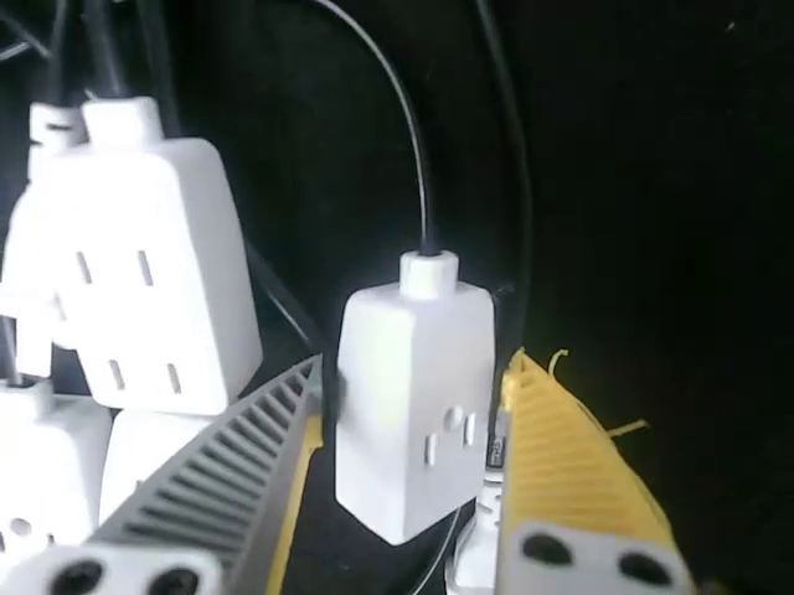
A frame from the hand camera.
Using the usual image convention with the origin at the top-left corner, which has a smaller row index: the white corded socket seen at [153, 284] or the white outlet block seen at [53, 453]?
the white corded socket
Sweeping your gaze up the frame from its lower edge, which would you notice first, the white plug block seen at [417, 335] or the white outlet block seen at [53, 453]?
the white outlet block
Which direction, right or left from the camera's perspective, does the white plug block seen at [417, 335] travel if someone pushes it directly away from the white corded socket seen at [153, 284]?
right
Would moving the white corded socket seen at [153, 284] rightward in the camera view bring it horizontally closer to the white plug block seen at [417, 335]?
yes
